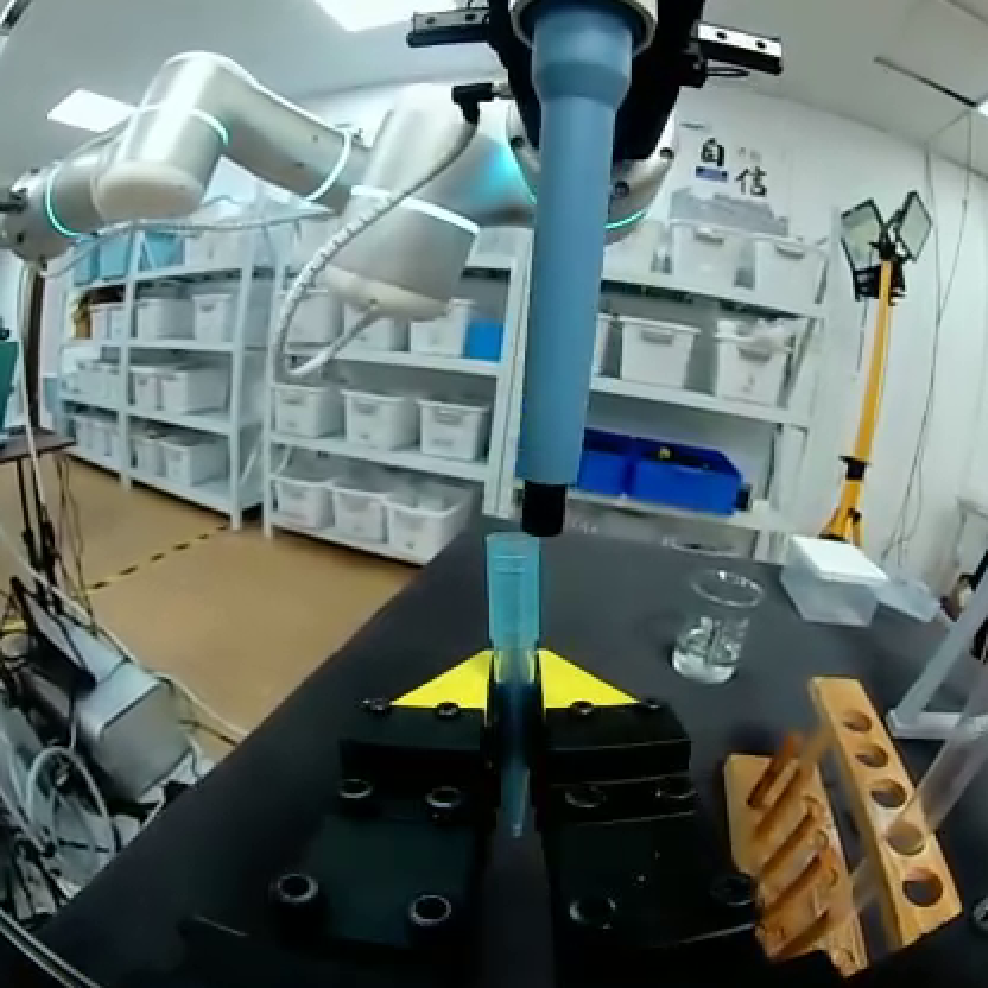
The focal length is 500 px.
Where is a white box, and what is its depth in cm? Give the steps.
Location: (659, 347)
Opposite edges: (650, 384), (660, 320)
Apparent span = sqrt((660 - 650)**2 + (384 - 320)**2) = 65 px
Physical span ~ 23.8 cm
Depth = focal length * physical span / apparent span = 500 * 23.8 / 65 = 183.1 cm
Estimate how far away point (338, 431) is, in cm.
227.0
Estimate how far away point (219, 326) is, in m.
2.15
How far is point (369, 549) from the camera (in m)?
2.15
